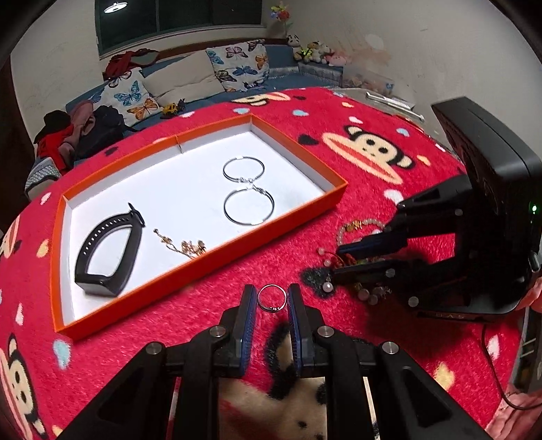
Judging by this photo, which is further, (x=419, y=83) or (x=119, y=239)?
(x=419, y=83)

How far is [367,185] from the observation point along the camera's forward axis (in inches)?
9.94

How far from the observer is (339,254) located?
174mm

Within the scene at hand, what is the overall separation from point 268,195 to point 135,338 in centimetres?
18.3

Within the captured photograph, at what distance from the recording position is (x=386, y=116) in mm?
430

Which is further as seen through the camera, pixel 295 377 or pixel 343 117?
pixel 343 117

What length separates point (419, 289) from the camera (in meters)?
0.10

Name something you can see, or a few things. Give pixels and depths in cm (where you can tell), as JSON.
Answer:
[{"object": "red monkey-print blanket", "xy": [342, 160], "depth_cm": 28.6}, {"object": "black wristband", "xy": [105, 250], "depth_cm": 16.7}, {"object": "orange tray", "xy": [202, 257], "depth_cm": 14.1}, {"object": "red beaded bracelet", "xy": [340, 262]}, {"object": "small silver ring", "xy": [272, 299]}, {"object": "gold chain", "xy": [185, 245]}]

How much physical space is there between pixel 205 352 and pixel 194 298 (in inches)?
3.61

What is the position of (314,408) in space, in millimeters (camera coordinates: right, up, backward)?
(29, -125, -99)

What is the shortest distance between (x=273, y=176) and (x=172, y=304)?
16.9 centimetres

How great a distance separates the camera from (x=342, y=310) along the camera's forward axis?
14.8 centimetres

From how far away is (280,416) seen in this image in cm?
9.5

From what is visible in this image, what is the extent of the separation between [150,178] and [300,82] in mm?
1945

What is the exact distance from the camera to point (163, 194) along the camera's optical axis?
217 mm

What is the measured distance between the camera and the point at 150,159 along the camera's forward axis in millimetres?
246

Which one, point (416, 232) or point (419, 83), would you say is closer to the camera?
point (416, 232)

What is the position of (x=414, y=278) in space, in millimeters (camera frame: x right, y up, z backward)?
(93, -36, -112)
